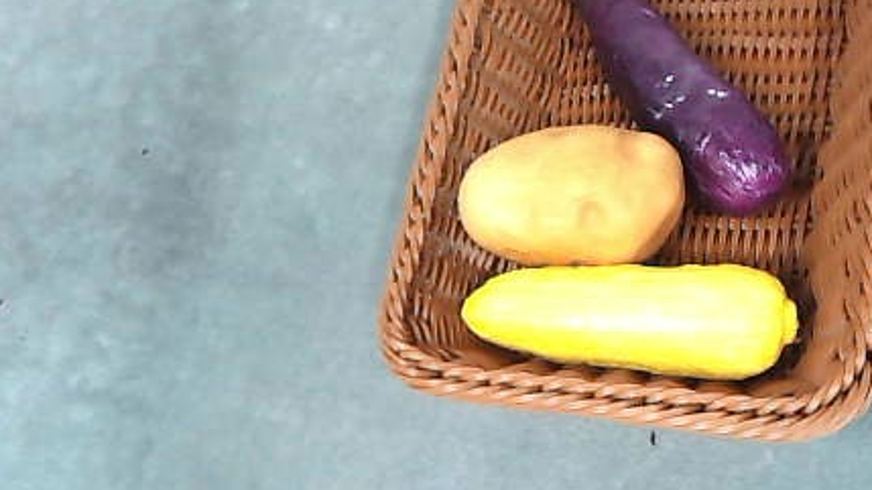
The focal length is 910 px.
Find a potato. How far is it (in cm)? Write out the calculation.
Position in the image: (564, 196)
Edges: (458, 198), (683, 193)
Span in the image = sqrt((683 - 458)**2 + (198 - 193)**2) = 225 px
Actual span ~ 9.0 cm
Distance from the camera = focal length * actual span / span in the image = 910 * 9.0 / 225 = 36.4 cm
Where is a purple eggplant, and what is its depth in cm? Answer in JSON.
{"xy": [677, 96], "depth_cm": 37.2}
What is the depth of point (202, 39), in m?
0.540
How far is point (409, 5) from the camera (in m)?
0.495
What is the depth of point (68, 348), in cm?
50.7
